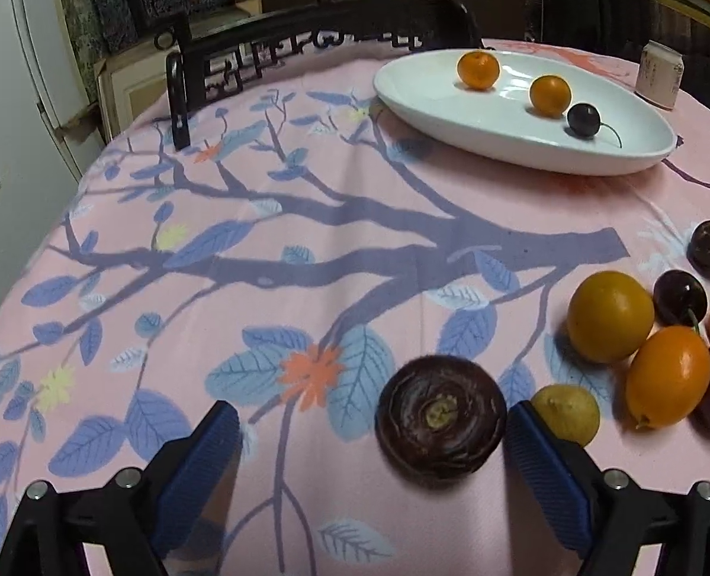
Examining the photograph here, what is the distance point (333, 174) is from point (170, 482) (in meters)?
0.195

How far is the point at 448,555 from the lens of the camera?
87mm

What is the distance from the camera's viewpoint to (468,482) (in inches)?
3.99

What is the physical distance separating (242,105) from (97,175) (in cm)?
16.6

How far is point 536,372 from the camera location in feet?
0.406

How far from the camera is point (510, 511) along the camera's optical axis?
0.093 meters

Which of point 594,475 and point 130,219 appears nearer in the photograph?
point 594,475

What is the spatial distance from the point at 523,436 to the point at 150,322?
0.171 m

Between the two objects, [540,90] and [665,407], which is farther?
[540,90]

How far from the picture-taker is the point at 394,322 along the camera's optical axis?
5.75 inches

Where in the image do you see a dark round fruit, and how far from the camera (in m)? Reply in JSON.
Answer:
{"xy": [441, 426], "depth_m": 0.099}

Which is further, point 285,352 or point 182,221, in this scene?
point 182,221

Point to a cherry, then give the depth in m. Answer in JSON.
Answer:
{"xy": [583, 119], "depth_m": 0.218}

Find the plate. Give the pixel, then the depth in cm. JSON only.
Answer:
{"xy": [632, 162], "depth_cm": 15.9}

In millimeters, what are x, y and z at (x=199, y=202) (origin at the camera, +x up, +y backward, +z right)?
(59, -229, -106)

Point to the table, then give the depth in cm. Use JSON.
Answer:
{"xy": [312, 224], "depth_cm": 19.3}

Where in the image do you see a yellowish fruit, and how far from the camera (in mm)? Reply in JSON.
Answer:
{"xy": [567, 414], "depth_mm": 96}

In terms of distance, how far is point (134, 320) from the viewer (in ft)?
0.543

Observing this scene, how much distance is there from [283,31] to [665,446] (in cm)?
46.8

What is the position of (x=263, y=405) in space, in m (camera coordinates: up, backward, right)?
(-0.044, -0.129, -0.035)

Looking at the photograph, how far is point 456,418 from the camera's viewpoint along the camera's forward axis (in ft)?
0.327

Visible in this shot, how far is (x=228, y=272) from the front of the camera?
17.8cm
